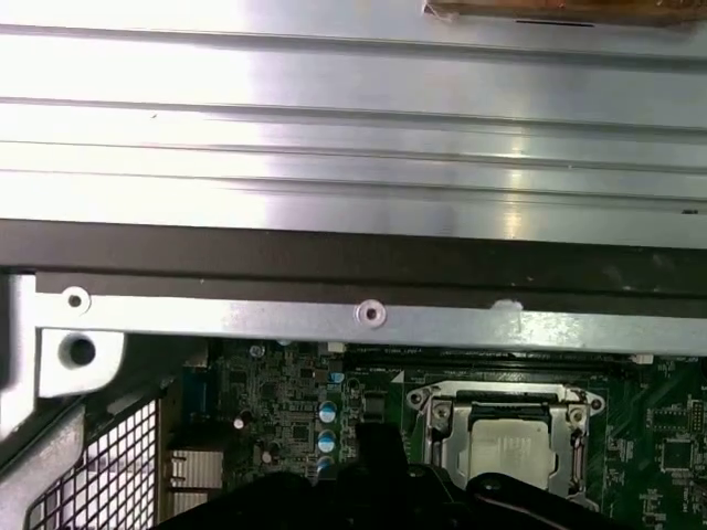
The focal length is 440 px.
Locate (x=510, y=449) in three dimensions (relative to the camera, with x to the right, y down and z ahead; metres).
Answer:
(0.080, 0.090, 0.217)

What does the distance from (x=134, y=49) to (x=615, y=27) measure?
0.271 meters

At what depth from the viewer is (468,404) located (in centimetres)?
21.9

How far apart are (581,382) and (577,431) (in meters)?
0.024

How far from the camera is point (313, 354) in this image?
0.223 m

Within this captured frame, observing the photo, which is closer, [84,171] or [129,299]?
[129,299]

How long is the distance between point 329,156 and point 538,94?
124 millimetres

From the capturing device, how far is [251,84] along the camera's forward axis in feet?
0.798

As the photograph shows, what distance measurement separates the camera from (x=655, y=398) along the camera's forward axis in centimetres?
22.6

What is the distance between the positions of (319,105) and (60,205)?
0.155m

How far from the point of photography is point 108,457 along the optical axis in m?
0.149

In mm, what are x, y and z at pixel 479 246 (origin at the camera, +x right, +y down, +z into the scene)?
(21, -4, 72)

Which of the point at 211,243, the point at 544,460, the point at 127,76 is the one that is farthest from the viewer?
the point at 127,76

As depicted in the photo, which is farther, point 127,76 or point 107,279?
point 127,76

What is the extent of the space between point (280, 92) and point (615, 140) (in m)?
0.195

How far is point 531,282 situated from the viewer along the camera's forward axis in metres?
0.073

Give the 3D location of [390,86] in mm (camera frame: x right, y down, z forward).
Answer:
(22, -103, 246)

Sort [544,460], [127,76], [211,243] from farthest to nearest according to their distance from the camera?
[127,76] → [544,460] → [211,243]

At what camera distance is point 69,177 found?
24.1cm

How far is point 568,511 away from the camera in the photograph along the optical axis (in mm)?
98

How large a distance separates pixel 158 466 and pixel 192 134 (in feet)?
0.562

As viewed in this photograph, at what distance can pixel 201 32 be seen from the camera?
240mm
